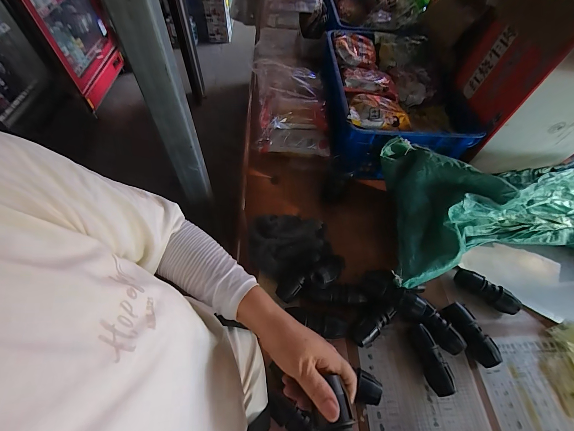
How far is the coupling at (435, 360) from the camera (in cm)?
49.5
